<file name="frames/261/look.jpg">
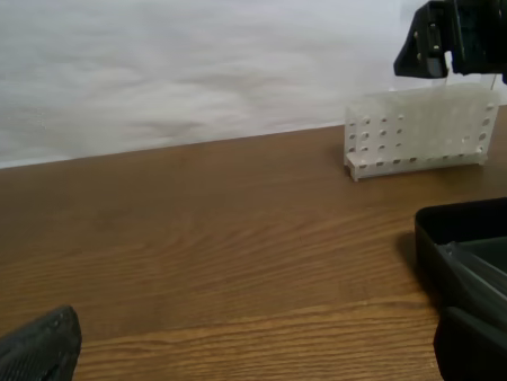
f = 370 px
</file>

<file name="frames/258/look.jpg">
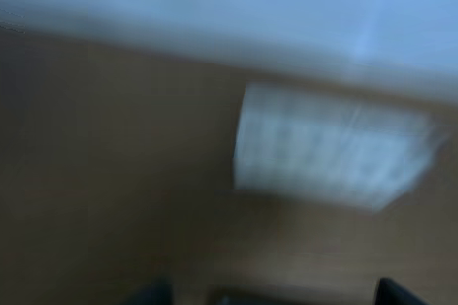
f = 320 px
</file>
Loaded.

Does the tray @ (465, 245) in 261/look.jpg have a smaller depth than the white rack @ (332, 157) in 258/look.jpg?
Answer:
Yes.
